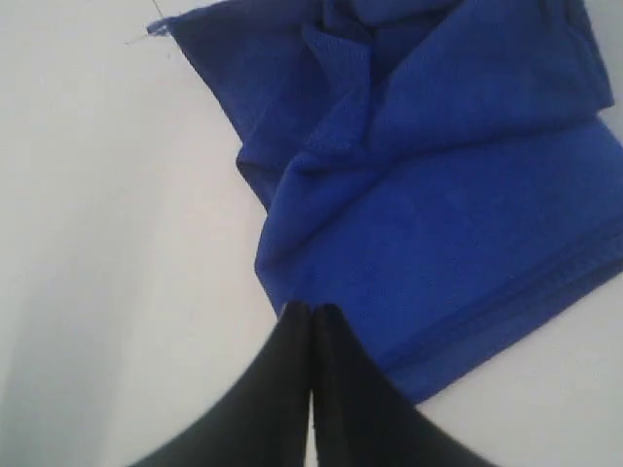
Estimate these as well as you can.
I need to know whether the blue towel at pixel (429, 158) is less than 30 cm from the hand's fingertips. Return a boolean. true
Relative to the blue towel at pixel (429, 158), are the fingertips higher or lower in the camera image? lower
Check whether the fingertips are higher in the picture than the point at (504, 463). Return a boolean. true
